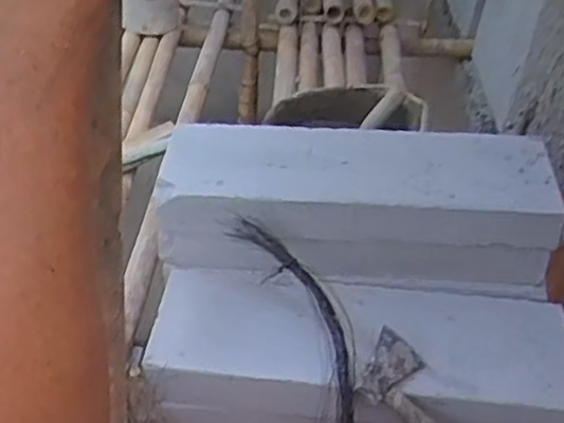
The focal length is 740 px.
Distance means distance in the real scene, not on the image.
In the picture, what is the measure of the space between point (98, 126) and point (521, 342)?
33.07 inches

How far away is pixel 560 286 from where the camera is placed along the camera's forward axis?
1.444 m

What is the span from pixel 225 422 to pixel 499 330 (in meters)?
0.431

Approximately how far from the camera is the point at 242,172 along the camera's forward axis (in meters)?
1.144

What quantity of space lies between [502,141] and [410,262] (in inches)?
10.73

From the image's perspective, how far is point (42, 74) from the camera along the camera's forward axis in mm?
302

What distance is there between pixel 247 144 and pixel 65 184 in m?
0.911

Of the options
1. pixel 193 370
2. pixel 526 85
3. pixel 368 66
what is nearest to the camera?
pixel 193 370

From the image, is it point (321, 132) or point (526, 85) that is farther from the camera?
point (526, 85)

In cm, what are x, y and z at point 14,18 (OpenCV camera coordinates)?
(-11.3, -8.1, 31.0)

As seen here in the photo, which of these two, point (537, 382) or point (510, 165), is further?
point (510, 165)

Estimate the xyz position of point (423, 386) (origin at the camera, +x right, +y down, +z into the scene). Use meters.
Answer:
(0.194, 0.239, 1.020)

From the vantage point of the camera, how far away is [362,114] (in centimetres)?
172.9

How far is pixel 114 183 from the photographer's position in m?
0.495

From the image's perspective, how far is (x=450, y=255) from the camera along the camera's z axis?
115.5cm

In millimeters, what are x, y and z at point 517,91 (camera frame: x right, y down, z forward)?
(638, -325, 2023)

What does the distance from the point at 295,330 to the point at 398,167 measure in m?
0.302

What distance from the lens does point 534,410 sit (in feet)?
3.344

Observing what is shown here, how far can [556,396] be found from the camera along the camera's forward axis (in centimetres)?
101.8

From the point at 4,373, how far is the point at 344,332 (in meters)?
0.813

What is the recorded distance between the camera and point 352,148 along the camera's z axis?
1.201 m

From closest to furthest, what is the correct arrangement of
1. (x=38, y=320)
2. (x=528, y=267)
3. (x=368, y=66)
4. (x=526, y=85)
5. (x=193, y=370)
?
(x=38, y=320)
(x=193, y=370)
(x=528, y=267)
(x=526, y=85)
(x=368, y=66)

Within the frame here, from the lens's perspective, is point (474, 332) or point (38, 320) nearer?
point (38, 320)
